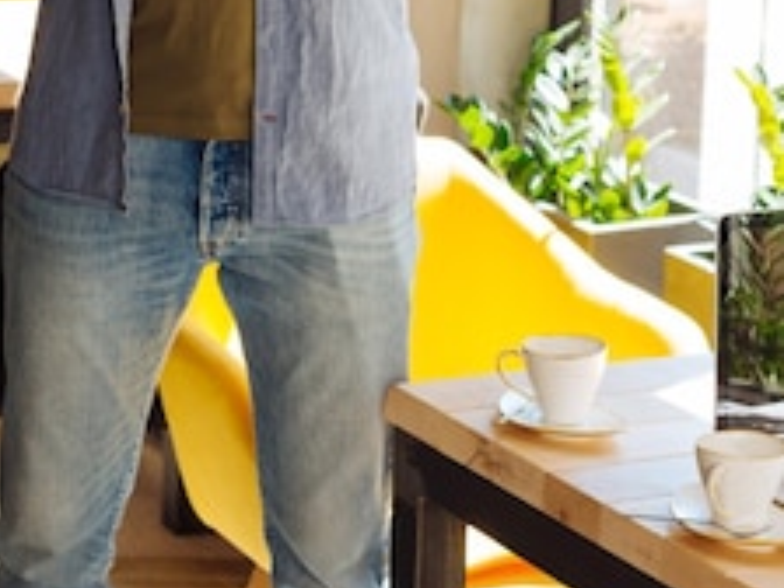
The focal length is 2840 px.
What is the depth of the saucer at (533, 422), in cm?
263.3
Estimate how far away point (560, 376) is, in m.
2.64
